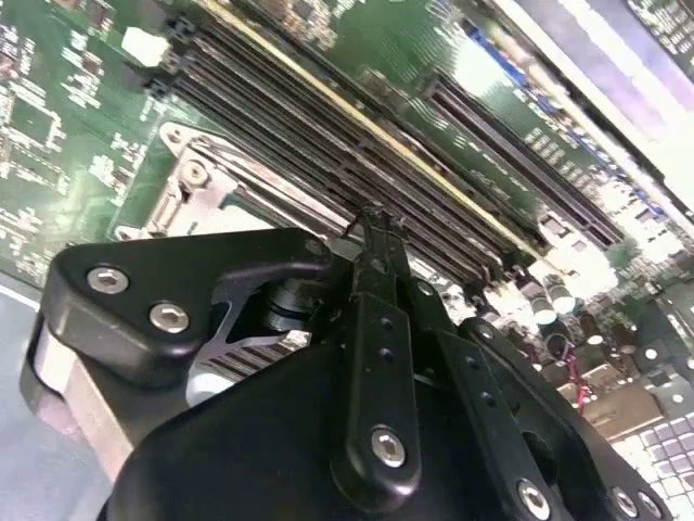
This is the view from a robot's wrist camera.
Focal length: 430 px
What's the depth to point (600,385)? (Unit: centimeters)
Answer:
Around 19.0 cm.
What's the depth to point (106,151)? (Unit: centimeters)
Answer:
Around 15.9 cm.
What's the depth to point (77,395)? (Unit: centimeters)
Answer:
Around 6.9 cm.
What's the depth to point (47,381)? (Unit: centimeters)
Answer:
Around 7.4 cm.
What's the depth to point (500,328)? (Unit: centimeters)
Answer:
Around 19.6 cm.
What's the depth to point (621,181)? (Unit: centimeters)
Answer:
Around 14.7 cm.
